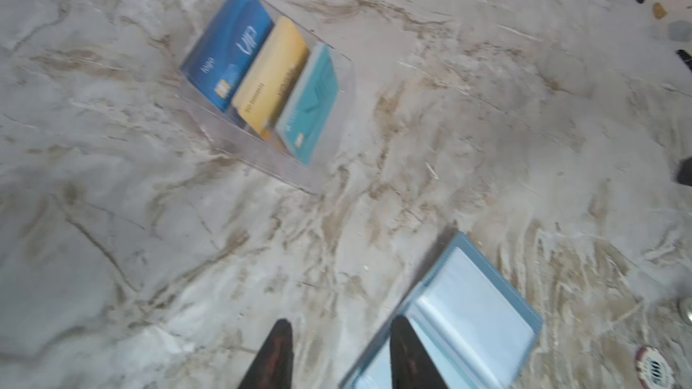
Operator: Which way must you shift to be aligned with the teal credit card at column 313, row 95: left or right?
Robot: Left
Operator: How far past the fingertips, in the pointing direction, is the teal credit card at column 313, row 95? A rough figure will do.
Robot: 8 inches
